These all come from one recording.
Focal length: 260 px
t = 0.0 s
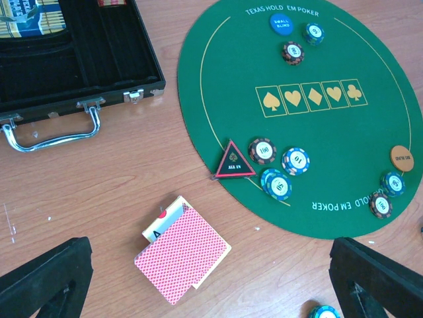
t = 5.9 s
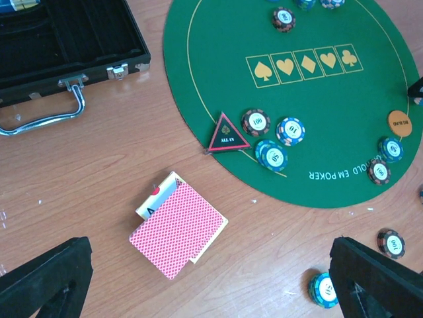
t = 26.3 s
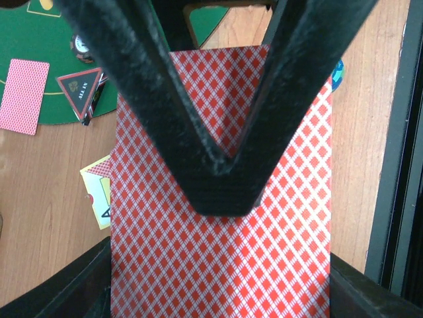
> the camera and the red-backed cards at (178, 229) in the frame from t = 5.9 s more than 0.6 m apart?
Nope.
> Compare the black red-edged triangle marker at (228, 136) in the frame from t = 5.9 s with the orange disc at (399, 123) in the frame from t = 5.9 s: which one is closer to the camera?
black red-edged triangle marker
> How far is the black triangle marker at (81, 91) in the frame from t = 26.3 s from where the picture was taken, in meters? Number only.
0.28
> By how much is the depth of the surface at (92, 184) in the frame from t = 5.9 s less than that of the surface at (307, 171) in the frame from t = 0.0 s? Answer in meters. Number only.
0.09
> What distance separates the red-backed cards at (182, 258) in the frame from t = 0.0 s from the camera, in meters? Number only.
0.29
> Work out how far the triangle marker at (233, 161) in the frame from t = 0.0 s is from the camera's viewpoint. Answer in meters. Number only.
0.37
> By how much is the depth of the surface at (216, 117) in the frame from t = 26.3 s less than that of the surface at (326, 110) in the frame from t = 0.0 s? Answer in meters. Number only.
0.38
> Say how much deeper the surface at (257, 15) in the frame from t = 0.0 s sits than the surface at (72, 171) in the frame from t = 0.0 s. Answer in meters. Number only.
0.16
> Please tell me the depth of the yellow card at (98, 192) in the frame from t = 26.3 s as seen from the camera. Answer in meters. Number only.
0.26
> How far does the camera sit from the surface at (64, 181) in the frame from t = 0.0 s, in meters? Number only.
0.31
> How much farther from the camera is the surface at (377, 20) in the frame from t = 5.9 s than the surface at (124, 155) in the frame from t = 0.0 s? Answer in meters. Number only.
0.17
